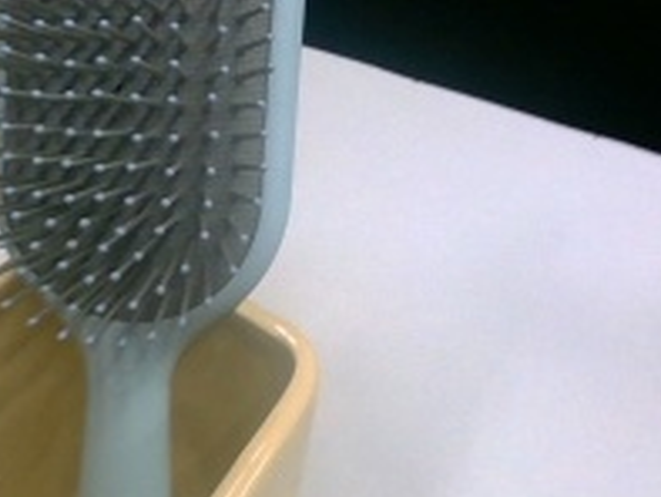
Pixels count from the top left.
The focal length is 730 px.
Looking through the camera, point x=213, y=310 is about 0.158 m away.
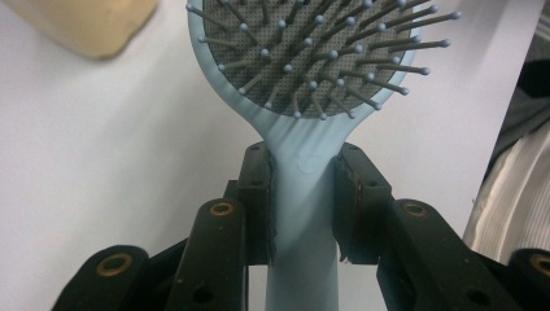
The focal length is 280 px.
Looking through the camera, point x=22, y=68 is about 0.218 m away.
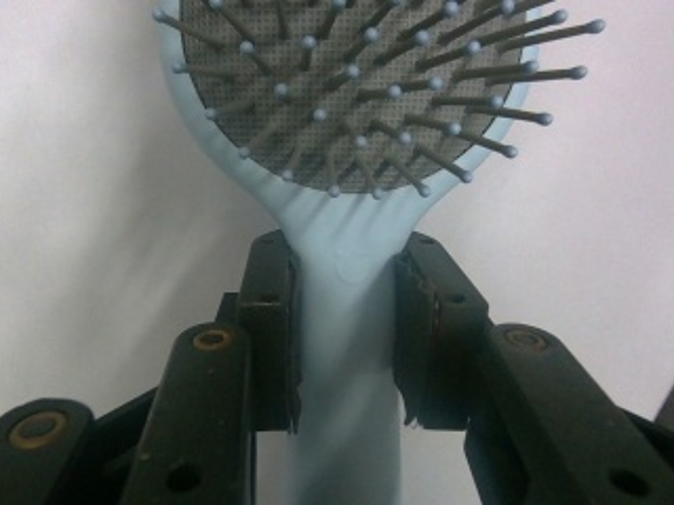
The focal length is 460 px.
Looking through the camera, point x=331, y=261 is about 0.084 m away.
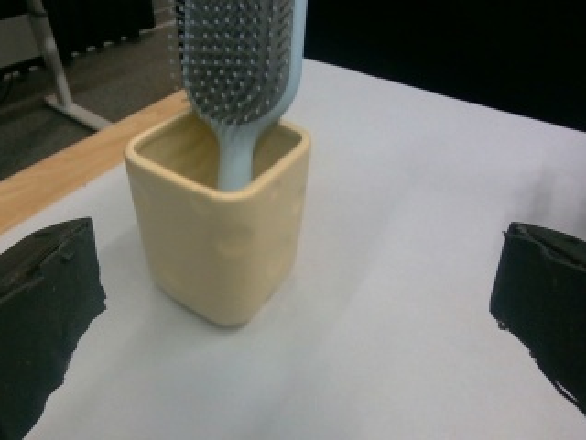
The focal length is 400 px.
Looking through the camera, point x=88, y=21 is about 2.036 m away.
